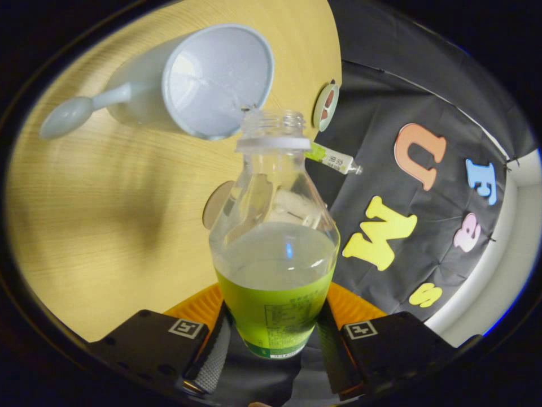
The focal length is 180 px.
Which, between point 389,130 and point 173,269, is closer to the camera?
point 173,269

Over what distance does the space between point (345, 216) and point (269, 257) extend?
0.748 meters

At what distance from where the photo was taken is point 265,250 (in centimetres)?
7.3

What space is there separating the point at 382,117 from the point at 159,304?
1.131m

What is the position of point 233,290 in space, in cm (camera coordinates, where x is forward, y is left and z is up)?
(7.8, 1.9, -4.8)

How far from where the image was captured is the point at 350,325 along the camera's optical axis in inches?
2.41

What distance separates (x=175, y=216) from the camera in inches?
11.32

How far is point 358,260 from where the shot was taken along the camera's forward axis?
29.42 inches

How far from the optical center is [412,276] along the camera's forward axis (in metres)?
0.652

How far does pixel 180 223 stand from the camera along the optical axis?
1.023 feet

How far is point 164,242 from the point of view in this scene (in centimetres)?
28.6

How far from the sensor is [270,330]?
0.269 ft

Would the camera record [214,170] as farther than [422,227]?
No

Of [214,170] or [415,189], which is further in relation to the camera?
[415,189]

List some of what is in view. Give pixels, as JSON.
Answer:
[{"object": "clear plastic bottle", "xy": [272, 226]}, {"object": "wood-grain table", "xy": [109, 214]}, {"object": "round coaster", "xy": [326, 105]}, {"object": "smooth pale cup", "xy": [210, 79]}]

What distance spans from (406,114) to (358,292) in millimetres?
1057

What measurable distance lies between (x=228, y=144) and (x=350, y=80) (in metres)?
0.811

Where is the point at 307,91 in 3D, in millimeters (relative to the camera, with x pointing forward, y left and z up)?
(464, -111, 412)
